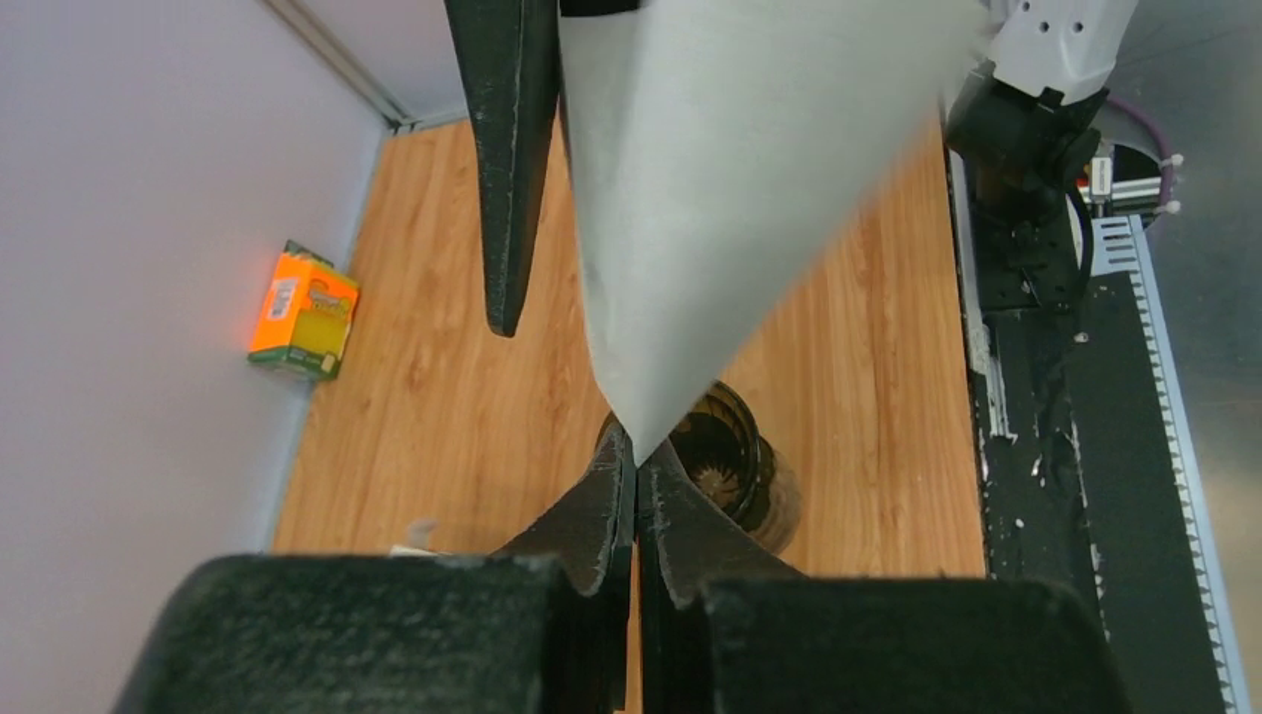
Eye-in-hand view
Prompt: Give me a length estimate for the orange box. Answer in a sentence.
Response: End to end, the orange box spans about 13.5 centimetres.

Prompt: How far back from the lens is the orange box? Answer in a sentence.
Response: In camera coordinates, the orange box has a depth of 73.9 centimetres.

